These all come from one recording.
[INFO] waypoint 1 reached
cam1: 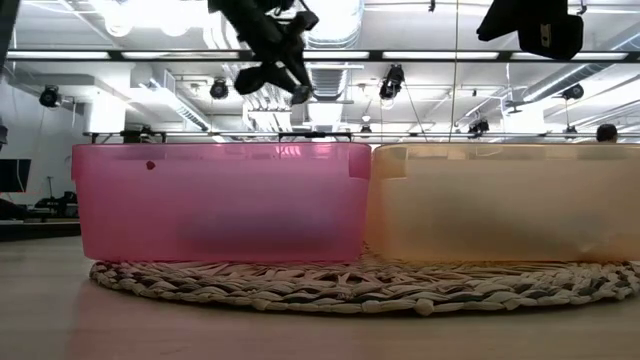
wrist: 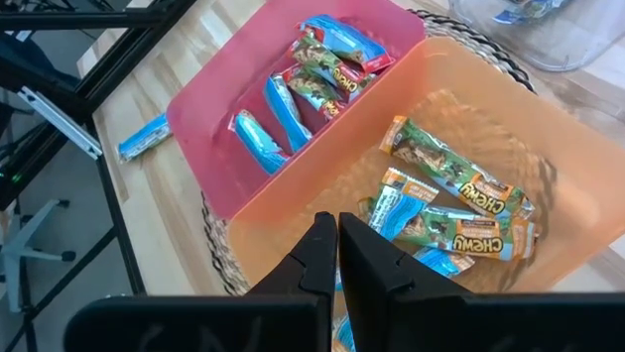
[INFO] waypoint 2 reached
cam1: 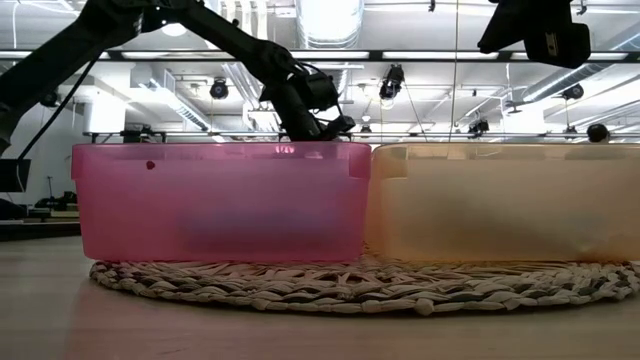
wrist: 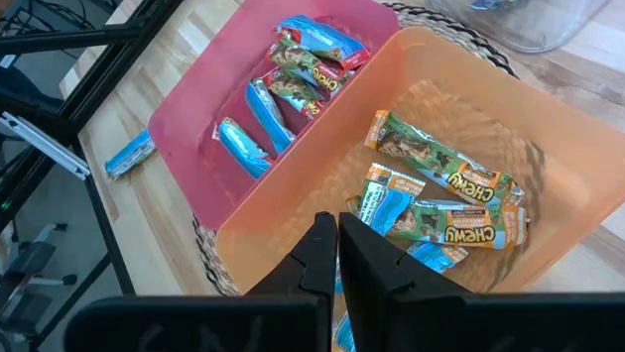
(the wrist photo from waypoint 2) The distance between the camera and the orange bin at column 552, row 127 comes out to 0.221 meters.
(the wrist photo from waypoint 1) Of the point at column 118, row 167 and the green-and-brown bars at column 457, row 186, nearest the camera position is the green-and-brown bars at column 457, row 186.
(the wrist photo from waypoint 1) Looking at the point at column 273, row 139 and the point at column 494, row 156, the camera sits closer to the point at column 494, row 156.
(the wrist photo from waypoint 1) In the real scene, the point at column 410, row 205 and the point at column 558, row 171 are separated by 0.122 meters, point to point.
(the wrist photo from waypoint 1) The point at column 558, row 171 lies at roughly 0.253 meters from the camera.
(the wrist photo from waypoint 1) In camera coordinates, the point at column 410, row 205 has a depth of 0.246 meters.
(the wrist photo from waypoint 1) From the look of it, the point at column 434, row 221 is 0.261 meters from the camera.
